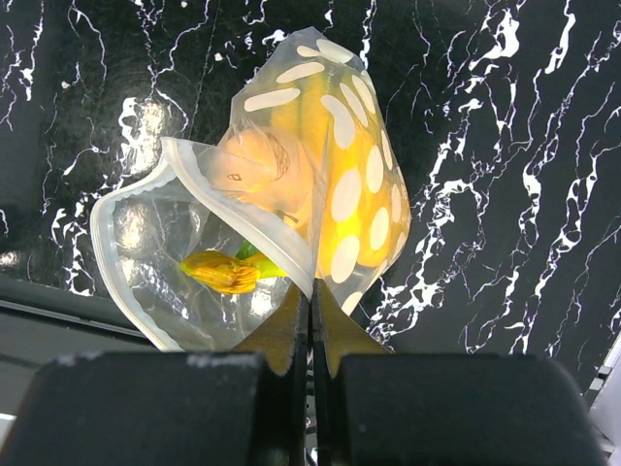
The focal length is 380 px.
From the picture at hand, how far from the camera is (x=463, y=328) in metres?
0.420

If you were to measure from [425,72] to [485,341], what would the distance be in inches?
11.61

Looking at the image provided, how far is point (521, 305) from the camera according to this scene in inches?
16.42

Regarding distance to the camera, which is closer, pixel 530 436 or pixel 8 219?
pixel 530 436

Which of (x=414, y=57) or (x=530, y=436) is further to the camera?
(x=414, y=57)

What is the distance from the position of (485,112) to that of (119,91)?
33.5 centimetres

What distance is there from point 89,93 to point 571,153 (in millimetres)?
457

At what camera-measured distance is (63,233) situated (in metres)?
0.363

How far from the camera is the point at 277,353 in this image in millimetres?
77

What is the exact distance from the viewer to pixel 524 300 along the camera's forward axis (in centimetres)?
41.6

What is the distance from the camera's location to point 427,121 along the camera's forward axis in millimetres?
357

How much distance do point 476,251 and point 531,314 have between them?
104 mm

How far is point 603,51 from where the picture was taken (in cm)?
35.0

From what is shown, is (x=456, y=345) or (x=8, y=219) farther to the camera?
(x=456, y=345)

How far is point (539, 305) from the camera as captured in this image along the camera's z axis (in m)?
0.418

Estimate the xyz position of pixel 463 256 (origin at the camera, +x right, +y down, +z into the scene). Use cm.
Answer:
(15.6, 2.1, 39.7)

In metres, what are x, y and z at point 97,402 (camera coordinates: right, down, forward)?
(-0.018, 0.014, 0.032)
